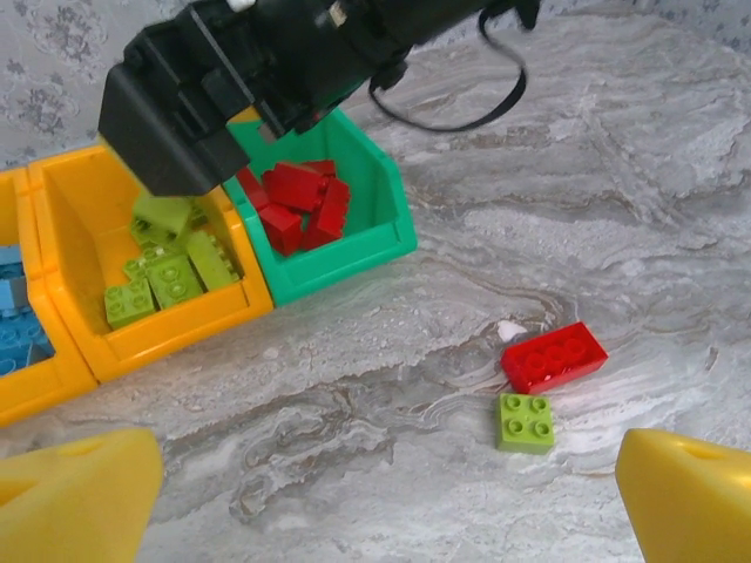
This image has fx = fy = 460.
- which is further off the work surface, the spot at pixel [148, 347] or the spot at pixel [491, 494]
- The spot at pixel [148, 347]
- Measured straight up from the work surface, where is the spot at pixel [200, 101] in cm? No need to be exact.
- 19 centimeters
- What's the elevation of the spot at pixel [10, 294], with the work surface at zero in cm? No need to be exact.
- 4 centimeters
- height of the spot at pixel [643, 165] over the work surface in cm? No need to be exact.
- 0 centimeters
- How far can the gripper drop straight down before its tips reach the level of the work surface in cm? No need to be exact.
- 20 centimeters
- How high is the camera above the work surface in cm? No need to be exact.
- 30 centimeters
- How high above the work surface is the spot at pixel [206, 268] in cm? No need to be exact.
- 4 centimeters
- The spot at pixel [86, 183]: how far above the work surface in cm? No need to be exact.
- 6 centimeters
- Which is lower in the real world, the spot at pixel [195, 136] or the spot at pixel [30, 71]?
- The spot at pixel [30, 71]
